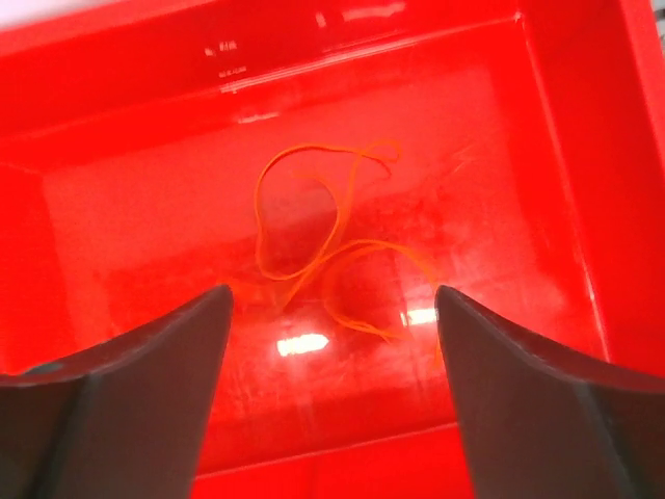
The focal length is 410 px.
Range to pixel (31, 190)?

29.2 centimeters

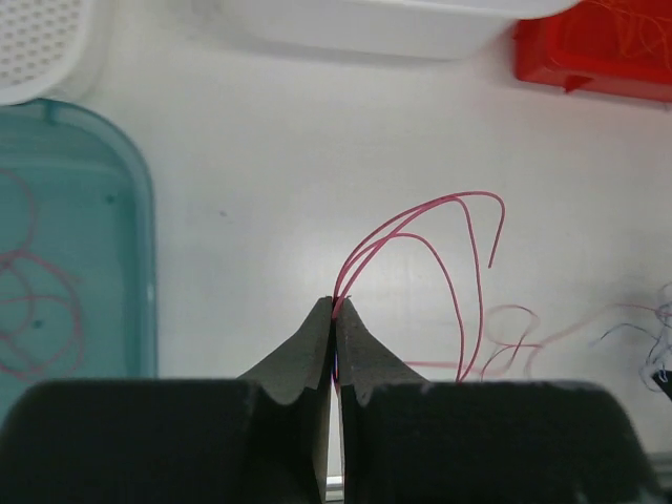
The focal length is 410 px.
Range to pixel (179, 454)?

3.0 centimeters

